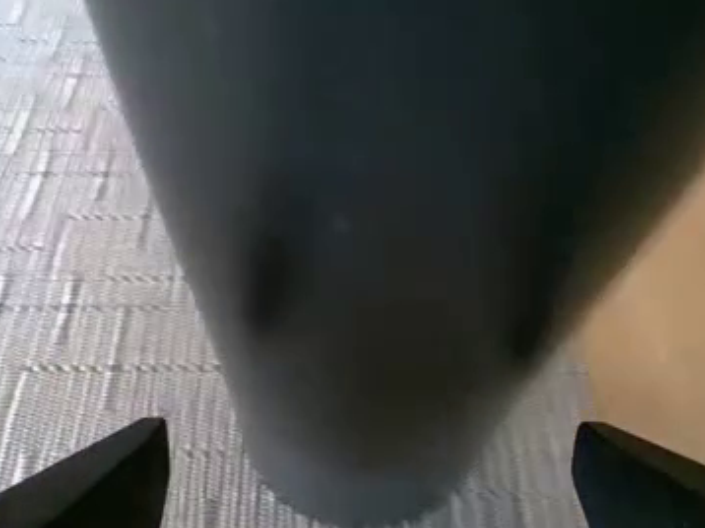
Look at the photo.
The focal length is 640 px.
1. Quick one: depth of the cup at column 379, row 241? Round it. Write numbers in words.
Seven centimetres
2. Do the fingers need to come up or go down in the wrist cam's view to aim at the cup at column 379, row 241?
Up
